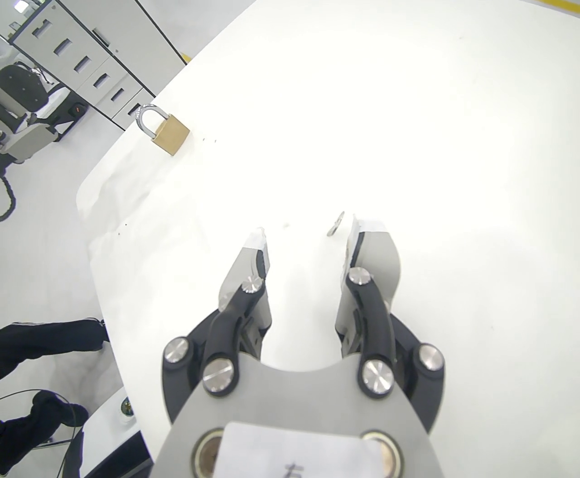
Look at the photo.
[request] Please give distance of the key located at (335, 224) from the surface at (460, 231).
Options: 9cm | 90cm | 19cm | 41cm
[reply] 9cm
[request] Depth reading at the key located at (335, 224)?
Options: 35cm | 18cm | 9cm
[reply] 18cm
[request] Please give distance of the surface at (142, 254) from the surface at (313, 39).
Options: 35cm | 58cm
[reply] 35cm
[request] i need the depth for the surface at (490, 167)
Options: 45cm | 15cm | 78cm | 26cm
[reply] 15cm
[request] What distance is there between the surface at (435, 301) and the surface at (110, 320)?
Options: 34cm | 49cm
[reply] 34cm
[request] Judging from the image, how far is the surface at (490, 167) from the surface at (125, 108)?
Options: 241cm | 611cm | 151cm | 383cm
[reply] 241cm
[request] Taking the surface at (460, 231) as the closer one, how much farther is the surface at (142, 254)?
Options: 25cm | 12cm
[reply] 12cm
[request] Between the surface at (125, 108) and the surface at (110, 320), which is further from where the shot was taken?
Options: the surface at (125, 108) | the surface at (110, 320)
[reply] the surface at (125, 108)
